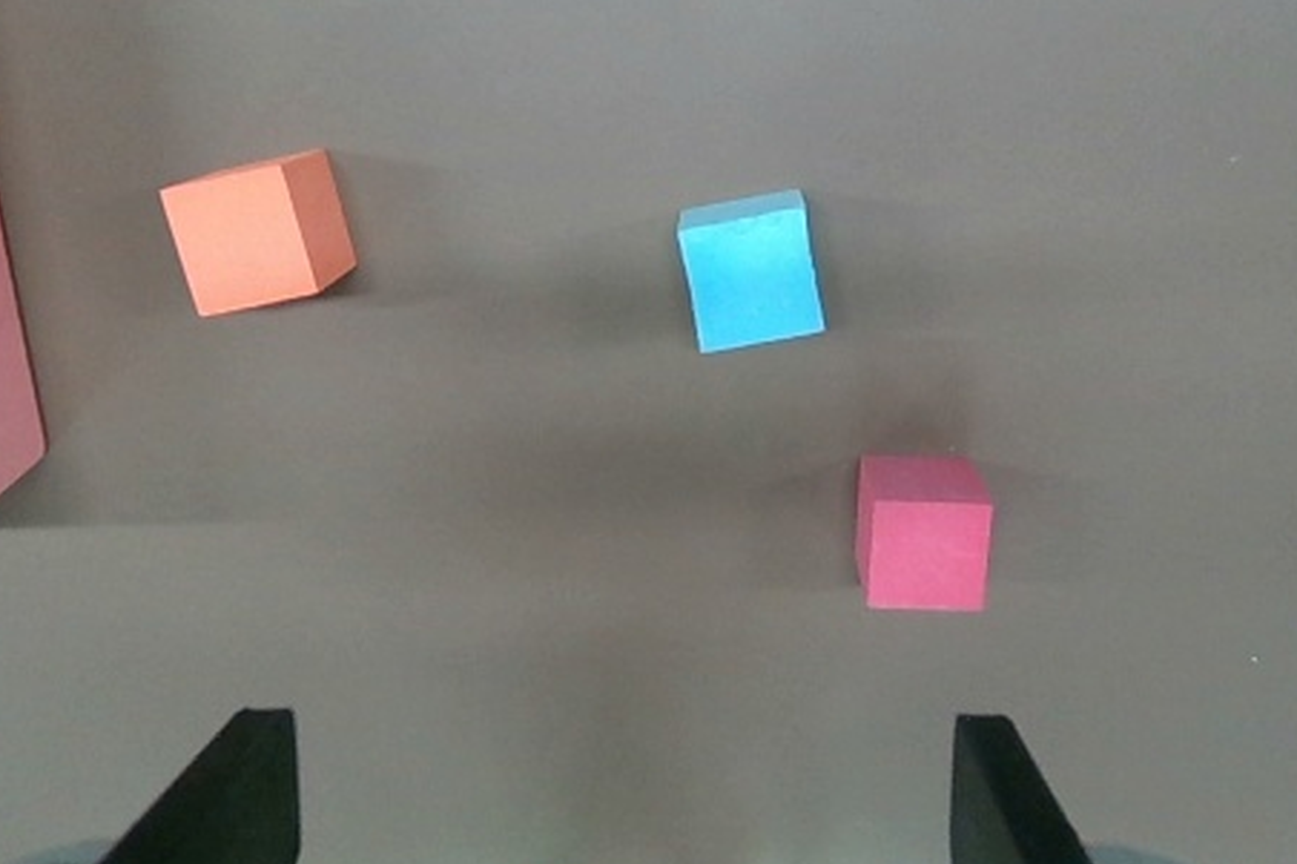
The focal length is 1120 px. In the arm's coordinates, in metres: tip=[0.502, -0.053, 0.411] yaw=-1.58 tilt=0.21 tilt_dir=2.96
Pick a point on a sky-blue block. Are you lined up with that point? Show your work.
Sky-blue block: pixel (744, 251)
Going straight down, the gripper lands at: (704, 228)
Error right in the picture ≈ 0.018 m
Error up in the picture ≈ -0.011 m
Picture right, in the arm's axes = (cos(yaw), sin(yaw)) = (cos(-1.58), sin(-1.58)) = (-0.009, -1.000)
Picture up, in the arm's axes = (-sin(yaw), cos(yaw)) = (1.000, -0.009)
Move = error right × picture right + error up × picture up = 0.018 × (-0.009, -1.000) + (-0.011) × (1.000, -0.009) = (-0.011, -0.018) m
Goal = tip + move = (0.502, -0.053) + (-0.011, -0.018) = (0.491, -0.071) m
Distance to move = √((-0.011)² + (-0.018)²) = 0.021 m
Lined up (within 0.02 m)? 0.021 ≥ 0.02, so no
